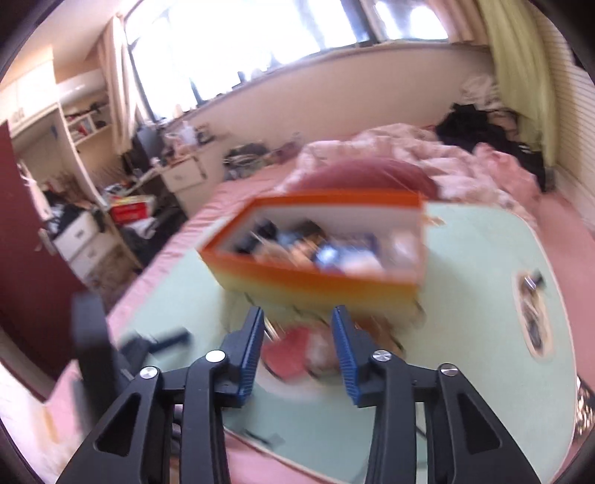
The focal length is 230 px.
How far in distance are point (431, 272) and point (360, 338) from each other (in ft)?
0.70

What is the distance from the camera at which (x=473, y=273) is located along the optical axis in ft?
0.72

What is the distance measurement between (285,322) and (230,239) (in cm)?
15.6

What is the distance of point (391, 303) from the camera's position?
204mm

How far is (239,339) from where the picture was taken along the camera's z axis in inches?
3.46

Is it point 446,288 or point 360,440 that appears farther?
point 446,288

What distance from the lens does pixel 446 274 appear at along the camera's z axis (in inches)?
9.30

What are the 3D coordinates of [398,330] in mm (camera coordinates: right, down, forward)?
(105, 73, 210)

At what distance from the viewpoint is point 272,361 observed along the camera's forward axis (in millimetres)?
225

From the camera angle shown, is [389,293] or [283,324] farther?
[283,324]

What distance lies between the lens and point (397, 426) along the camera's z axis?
43 millimetres

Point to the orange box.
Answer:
[316,257]

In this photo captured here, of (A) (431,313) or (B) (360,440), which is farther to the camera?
(A) (431,313)

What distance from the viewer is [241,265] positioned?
0.889ft

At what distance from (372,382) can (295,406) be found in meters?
0.15

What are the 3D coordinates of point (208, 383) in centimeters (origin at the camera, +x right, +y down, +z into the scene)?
(-2.8, 4.0, 6.2)

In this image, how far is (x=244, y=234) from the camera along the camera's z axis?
0.36 metres

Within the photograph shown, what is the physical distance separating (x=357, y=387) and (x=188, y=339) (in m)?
0.30
